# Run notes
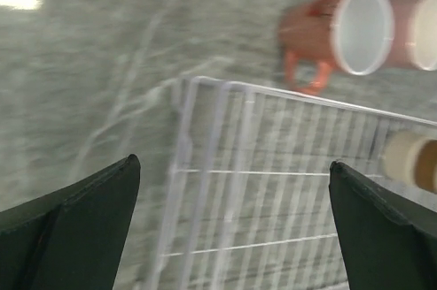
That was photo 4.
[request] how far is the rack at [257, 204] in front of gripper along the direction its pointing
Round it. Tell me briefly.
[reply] The rack at [257, 204] is 12 centimeters ahead.
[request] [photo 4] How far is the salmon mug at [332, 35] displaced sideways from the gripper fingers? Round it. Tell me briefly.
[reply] Probably 8 centimeters right.
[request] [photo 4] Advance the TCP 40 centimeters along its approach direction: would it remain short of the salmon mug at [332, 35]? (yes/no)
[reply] no
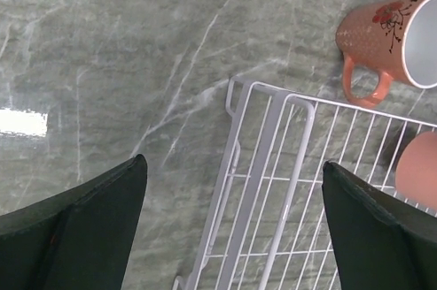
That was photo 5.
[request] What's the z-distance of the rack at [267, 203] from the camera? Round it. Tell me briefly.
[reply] The depth is 40 centimeters.
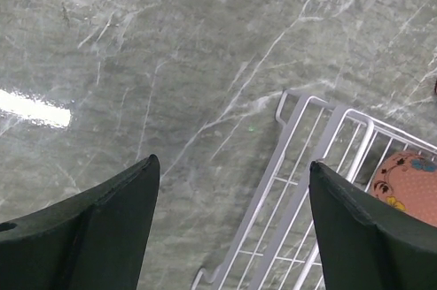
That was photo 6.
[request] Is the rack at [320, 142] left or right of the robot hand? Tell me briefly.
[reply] It's right for the rack at [320, 142].
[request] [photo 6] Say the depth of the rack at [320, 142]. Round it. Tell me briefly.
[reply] Somewhere near 28 centimeters.
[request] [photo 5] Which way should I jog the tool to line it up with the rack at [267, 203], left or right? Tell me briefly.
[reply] Should be right.
